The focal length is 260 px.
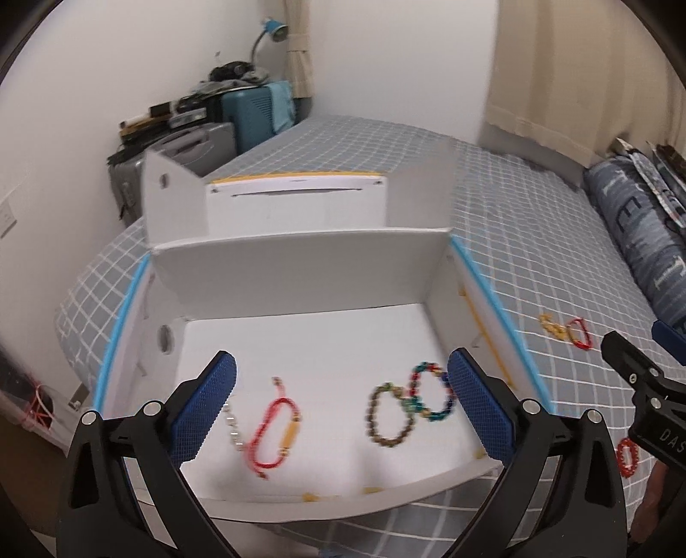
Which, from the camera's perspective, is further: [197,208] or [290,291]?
[197,208]

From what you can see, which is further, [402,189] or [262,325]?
[402,189]

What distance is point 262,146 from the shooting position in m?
0.867

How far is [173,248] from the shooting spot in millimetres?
228

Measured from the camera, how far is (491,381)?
0.077m

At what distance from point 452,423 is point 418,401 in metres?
0.046

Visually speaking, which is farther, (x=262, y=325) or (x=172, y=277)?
(x=262, y=325)

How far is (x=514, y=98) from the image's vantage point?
69.3cm

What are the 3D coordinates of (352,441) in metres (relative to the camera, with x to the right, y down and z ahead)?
(0.011, 0.154, 0.221)

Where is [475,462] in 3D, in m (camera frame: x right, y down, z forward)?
(0.136, 0.183, 0.193)

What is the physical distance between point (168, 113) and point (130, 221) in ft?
1.292

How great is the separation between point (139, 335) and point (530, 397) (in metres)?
0.340

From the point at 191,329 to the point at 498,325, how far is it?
13.53 inches

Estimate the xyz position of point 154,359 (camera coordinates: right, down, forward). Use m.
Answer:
(-0.188, 0.078, 0.210)

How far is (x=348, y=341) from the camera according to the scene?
30.5 centimetres

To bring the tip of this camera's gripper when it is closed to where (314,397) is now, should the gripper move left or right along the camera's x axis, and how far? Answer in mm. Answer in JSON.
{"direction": "left", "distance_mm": 27}

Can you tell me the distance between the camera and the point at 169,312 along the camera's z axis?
258 millimetres

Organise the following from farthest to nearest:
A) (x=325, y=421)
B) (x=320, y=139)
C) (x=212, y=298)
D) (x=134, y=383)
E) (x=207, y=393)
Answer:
(x=320, y=139) → (x=212, y=298) → (x=325, y=421) → (x=134, y=383) → (x=207, y=393)

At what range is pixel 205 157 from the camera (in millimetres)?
734

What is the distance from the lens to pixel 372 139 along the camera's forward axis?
3.032ft

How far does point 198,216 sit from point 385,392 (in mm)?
381

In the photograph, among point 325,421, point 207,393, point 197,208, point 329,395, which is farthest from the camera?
point 197,208

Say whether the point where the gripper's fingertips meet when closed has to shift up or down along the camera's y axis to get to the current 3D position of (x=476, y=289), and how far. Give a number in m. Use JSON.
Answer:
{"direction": "up", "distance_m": 0.027}

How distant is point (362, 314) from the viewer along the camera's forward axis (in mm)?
333

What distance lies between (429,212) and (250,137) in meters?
0.877

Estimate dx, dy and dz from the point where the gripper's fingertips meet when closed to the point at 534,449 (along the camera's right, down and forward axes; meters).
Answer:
(0.051, 0.009, -0.086)

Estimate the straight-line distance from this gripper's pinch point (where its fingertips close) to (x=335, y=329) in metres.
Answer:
0.187
